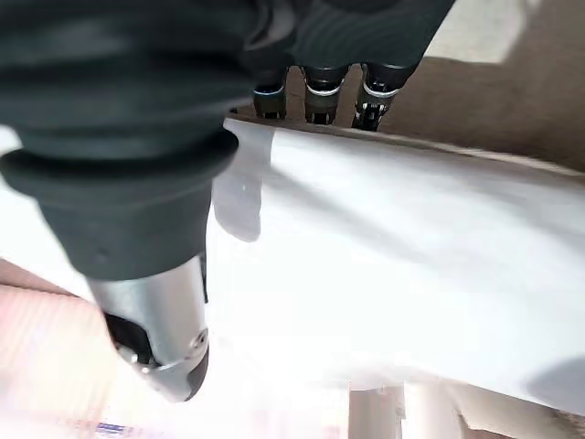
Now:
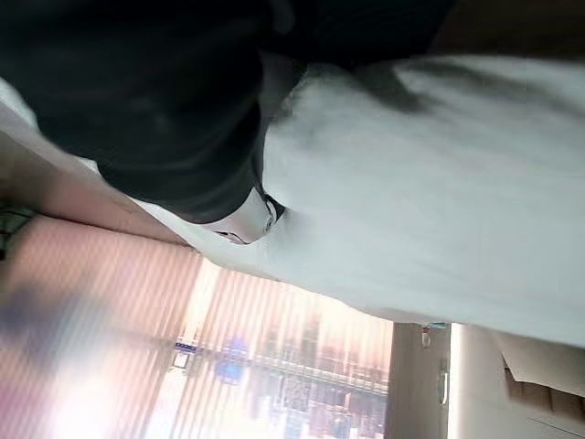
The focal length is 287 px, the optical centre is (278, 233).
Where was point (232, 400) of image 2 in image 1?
out of view
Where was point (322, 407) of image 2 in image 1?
out of view
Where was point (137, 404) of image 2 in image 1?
out of view
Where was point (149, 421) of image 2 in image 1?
out of view
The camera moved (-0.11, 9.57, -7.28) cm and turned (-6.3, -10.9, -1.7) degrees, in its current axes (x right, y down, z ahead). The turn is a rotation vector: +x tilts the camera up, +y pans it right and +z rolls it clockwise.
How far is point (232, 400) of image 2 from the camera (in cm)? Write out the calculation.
Same point in image 1: out of view, so can't triangulate
Estimated depth: about 180.2 cm
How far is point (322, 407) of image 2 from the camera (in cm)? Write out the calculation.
Same point in image 1: out of view, so can't triangulate
Estimated depth: about 180.6 cm
